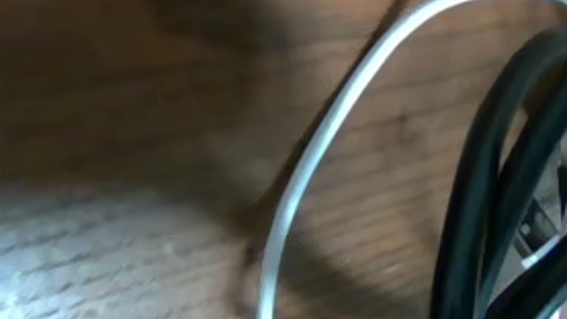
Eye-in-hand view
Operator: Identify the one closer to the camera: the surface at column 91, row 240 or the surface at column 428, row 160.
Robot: That would be the surface at column 91, row 240.
